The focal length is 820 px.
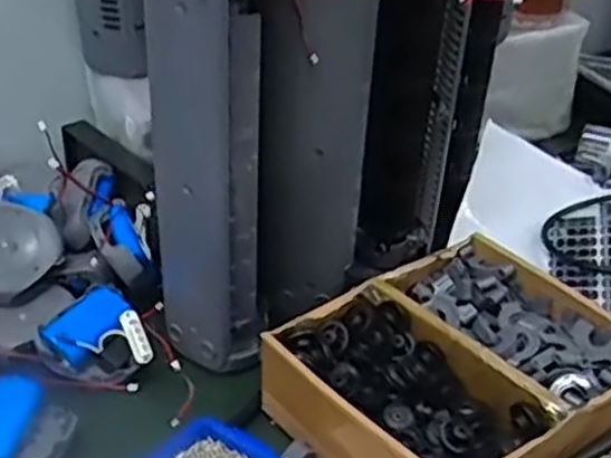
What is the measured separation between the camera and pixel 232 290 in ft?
1.856

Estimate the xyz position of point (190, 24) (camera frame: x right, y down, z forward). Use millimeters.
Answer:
(-65, -114, 467)

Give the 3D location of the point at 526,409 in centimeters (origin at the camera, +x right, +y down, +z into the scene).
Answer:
(13.4, 10.9, 49.6)

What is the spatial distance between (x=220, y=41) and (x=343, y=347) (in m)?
0.217

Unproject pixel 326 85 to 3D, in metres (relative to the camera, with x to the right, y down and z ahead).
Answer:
(0.014, -0.094, 0.549)

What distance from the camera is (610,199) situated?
84.3 cm

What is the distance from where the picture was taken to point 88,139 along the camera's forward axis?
71.8 centimetres

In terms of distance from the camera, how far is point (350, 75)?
1.799 feet

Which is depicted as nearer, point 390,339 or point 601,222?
point 390,339

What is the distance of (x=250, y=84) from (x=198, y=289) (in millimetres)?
155

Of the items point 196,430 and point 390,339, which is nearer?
point 196,430

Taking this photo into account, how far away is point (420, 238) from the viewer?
2.309ft

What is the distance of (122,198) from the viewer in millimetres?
703

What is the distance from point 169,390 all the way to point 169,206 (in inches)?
5.31

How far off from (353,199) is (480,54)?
0.200 metres

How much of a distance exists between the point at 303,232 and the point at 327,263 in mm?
37

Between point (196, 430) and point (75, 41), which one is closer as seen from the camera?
point (196, 430)

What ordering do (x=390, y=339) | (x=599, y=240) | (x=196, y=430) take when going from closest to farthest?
(x=196, y=430), (x=390, y=339), (x=599, y=240)

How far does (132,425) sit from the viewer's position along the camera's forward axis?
1.806 ft

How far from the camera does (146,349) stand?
57.5 cm

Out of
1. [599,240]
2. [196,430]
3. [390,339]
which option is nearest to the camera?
[196,430]

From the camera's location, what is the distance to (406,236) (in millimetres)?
702

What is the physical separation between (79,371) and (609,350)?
1.204 feet
